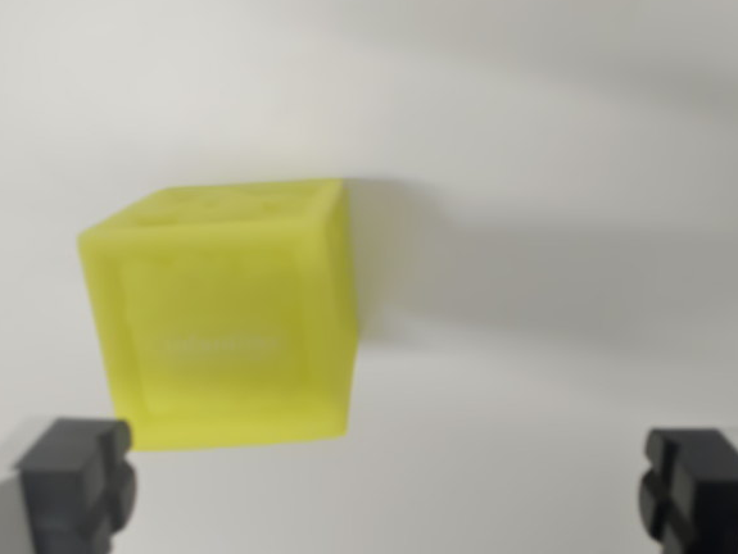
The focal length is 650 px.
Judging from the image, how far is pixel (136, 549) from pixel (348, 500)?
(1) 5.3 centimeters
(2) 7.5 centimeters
(2) 7.5 centimeters
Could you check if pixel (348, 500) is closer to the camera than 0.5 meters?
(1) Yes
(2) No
(1) Yes
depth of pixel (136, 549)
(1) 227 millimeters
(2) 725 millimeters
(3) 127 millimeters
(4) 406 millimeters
(1) 227 millimeters
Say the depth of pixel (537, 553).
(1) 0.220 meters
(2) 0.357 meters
(1) 0.220 meters
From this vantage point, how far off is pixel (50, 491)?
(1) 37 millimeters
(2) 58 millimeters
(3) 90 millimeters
(3) 90 millimeters
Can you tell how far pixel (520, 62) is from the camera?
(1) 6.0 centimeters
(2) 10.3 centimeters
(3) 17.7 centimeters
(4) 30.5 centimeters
(3) 17.7 centimeters
